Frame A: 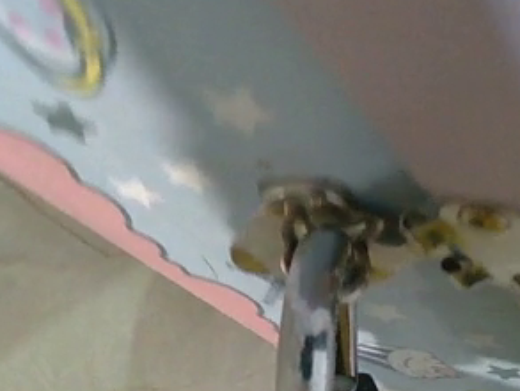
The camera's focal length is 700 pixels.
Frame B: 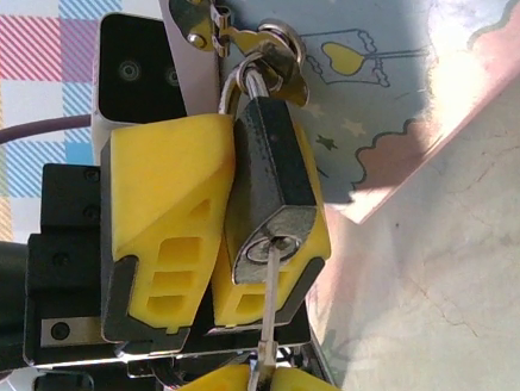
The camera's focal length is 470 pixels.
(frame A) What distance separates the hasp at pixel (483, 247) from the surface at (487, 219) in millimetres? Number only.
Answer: 5
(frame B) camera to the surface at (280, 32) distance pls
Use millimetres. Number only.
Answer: 121
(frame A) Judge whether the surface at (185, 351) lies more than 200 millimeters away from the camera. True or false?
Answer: False.
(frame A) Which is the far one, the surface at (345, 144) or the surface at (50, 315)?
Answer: surface at (50, 315)
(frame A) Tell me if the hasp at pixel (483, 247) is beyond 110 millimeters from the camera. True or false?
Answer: False.
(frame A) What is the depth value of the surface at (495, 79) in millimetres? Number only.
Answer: 50
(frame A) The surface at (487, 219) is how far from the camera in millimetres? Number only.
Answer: 67
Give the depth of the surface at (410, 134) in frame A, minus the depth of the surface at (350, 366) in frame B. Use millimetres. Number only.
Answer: -324
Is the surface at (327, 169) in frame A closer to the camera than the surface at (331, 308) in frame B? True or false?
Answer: True.
